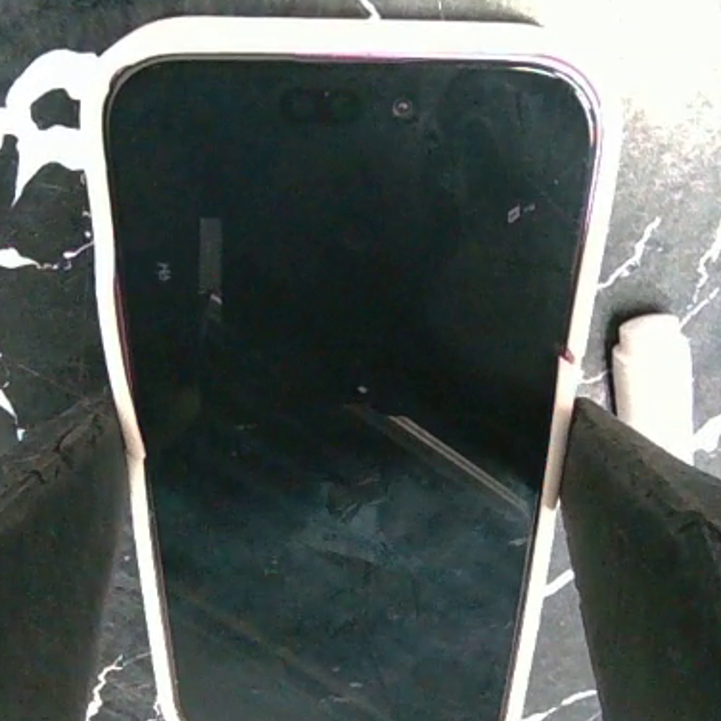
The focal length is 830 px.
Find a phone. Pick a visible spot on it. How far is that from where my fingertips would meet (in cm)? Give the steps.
Where the fingertips would meet: pixel (343, 415), depth ≈ 14.9 cm
Phone: pixel (351, 188), depth ≈ 12.1 cm
Forward = object depth - fingertip depth = 12.1 - 14.9 = -2.8 cm
Right of the fingertips ≈ 0.2 cm
Down from the fingertips ≈ -3.6 cm
Total distance = sqrt(forward^2 + right^2 + down^2) = sqrt((-2.8)^2 + 0.2^2 + (-3.6)^2) = 4.6 cm
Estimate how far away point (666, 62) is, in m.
0.13
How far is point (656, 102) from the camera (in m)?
0.13
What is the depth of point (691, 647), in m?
0.09
